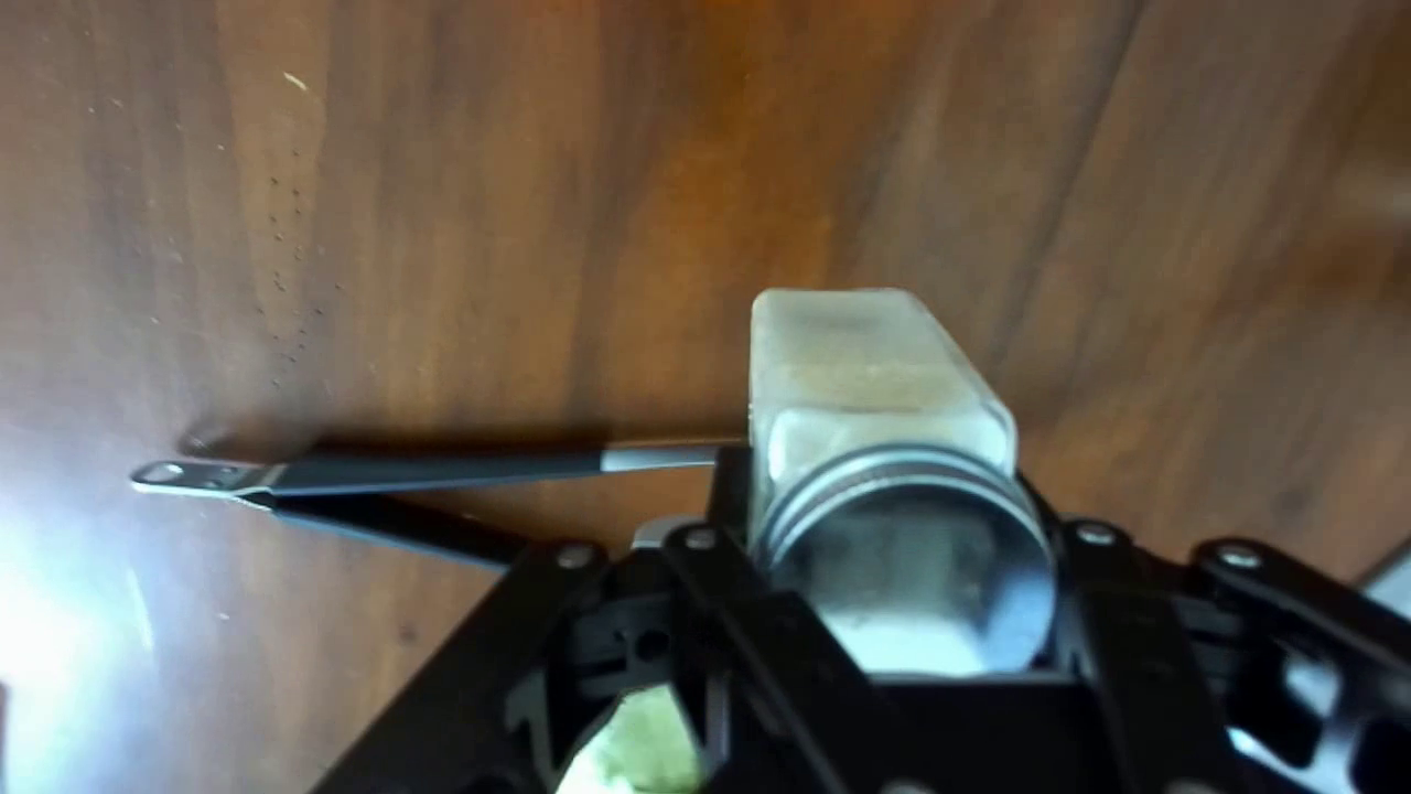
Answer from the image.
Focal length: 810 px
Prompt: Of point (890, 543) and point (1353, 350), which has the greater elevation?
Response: point (890, 543)

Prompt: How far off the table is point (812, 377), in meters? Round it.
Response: ~0.14 metres

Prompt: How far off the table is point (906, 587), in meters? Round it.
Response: ~0.17 metres

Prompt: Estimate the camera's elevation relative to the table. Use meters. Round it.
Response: ~0.27 metres

